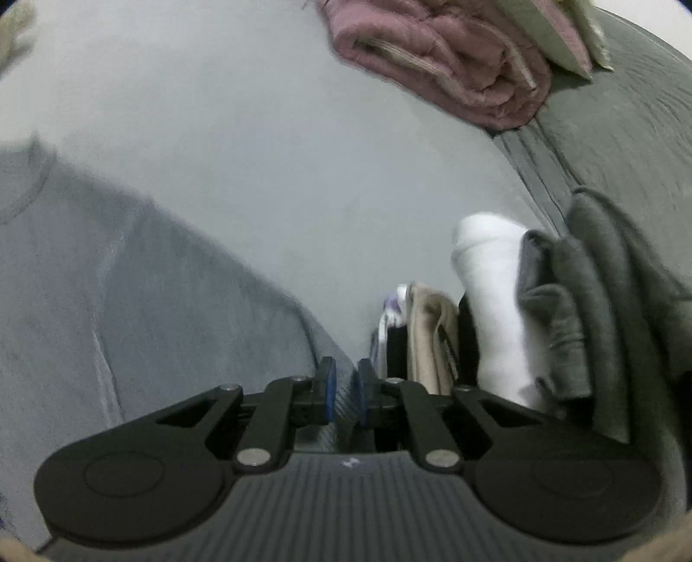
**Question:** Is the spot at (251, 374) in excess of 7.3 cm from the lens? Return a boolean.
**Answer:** true

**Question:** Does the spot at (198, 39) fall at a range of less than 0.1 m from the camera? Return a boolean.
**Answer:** false

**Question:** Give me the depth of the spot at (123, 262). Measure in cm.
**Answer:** 13.9 cm

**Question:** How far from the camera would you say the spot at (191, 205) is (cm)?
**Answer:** 18.4 cm

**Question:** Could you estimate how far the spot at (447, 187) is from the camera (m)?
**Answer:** 0.381 m

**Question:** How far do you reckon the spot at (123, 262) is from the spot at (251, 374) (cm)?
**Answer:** 9.2 cm

